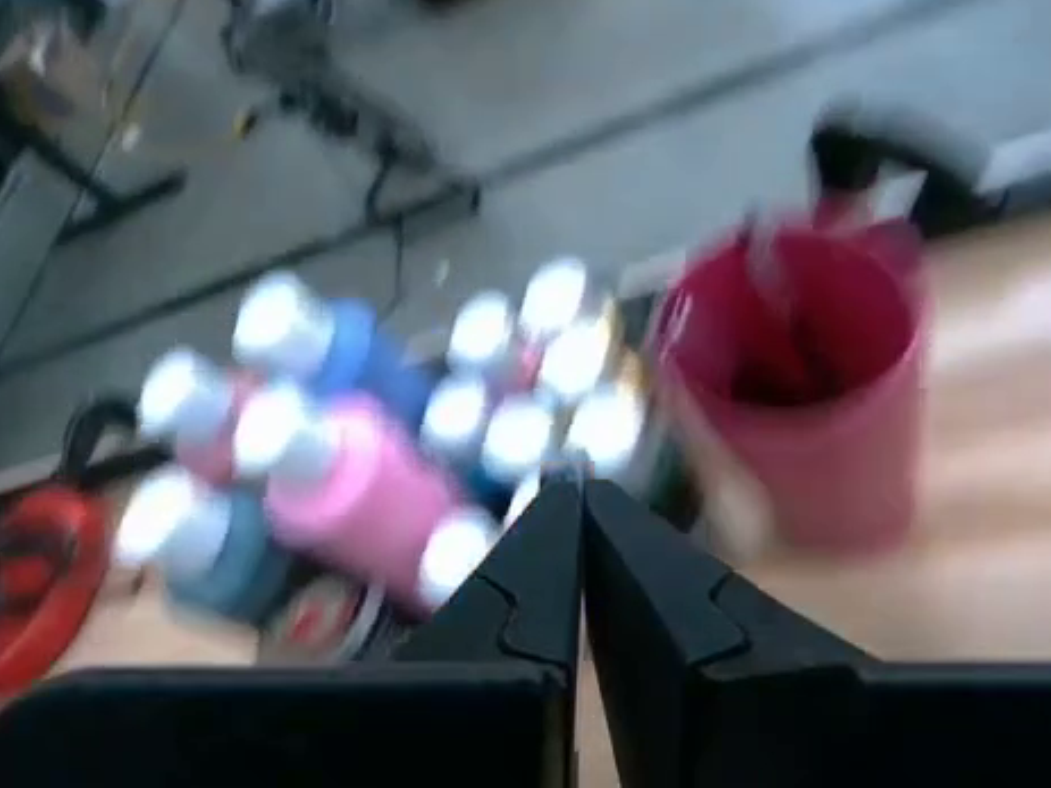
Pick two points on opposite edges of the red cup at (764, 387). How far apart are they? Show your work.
Physical size ≈ 6.8 cm
Edges: (668, 387), (920, 387)
Apparent size = 920 - 668 = 252 px
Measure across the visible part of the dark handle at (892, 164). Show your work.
Physical size ≈ 9.4 cm
Edges: (814, 129), (997, 213)
Apparent size = sqrt((997 - 814)^2 + (213 - 129)^2) = 201 px
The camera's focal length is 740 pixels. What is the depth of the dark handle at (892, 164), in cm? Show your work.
Depth = focal length * physical size / apparent size = 740 * 9.4 / 201 = 34.6 cm
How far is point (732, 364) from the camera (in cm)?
24.7
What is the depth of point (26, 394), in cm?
256.7
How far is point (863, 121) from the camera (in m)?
0.344
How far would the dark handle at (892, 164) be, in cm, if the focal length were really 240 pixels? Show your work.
Depth = focal length * physical size / apparent size = 240 * 9.4 / 201 = 11.2 cm
